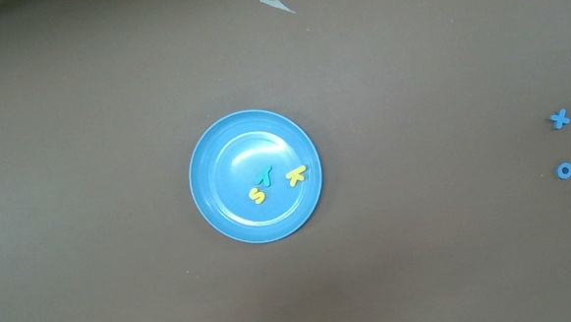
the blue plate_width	19.7 centimeters
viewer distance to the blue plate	58.5 centimeters
